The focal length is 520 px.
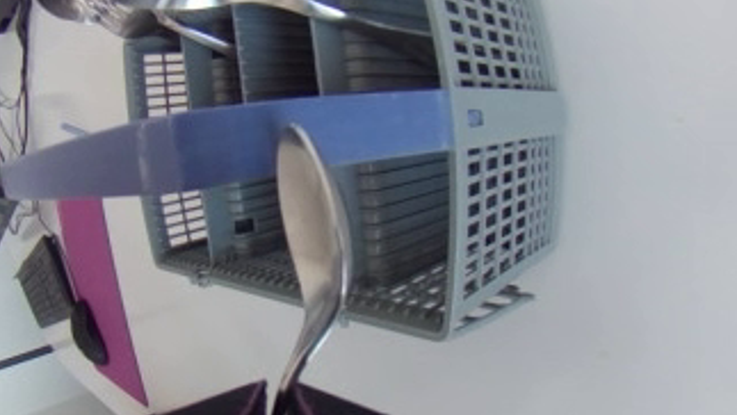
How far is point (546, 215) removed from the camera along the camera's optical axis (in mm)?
243

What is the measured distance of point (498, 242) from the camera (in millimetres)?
201

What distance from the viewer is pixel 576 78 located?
9.38 inches

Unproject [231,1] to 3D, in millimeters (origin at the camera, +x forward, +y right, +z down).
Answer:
(191, -52, -84)

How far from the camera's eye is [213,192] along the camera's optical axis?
0.924 feet

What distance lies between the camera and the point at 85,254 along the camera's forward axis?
2.484 ft

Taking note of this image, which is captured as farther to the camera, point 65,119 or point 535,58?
point 65,119

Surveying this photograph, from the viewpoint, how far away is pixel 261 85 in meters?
0.242

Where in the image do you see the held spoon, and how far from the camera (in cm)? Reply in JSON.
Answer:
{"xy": [309, 215], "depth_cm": 10.5}

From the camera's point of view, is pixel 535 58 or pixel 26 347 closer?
pixel 535 58

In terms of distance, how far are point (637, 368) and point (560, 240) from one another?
8.0cm

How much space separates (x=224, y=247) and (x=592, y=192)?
200 millimetres

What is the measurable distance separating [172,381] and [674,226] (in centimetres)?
61.2

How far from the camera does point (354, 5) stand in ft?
0.673

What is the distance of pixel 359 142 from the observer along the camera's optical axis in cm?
13.2

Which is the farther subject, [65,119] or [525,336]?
[65,119]

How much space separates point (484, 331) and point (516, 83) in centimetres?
15.6

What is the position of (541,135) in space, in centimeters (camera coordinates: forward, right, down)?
(21.5, 7.5, -3.2)
